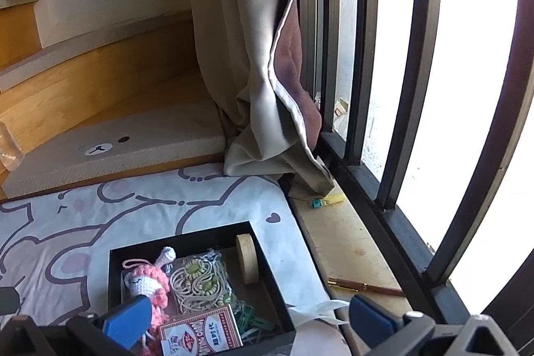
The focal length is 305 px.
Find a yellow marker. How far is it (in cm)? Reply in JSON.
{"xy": [328, 201], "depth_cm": 61.0}
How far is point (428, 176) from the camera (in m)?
0.354
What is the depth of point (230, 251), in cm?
42.8
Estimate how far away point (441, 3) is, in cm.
22.6
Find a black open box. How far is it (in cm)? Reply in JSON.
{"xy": [115, 265], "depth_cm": 37.4}
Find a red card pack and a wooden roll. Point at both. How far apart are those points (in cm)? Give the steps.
Red card pack: pixel (201, 334), depth ≈ 31.2 cm
Wooden roll: pixel (247, 258), depth ≈ 37.5 cm
Offset in the image plane ≈ 9.1 cm
Depth offset = 37.5 - 31.2 = 6.3 cm
Distance = √(offset in the image plane² + depth offset²) = √(9.1² + 6.3²) = 11.1 cm
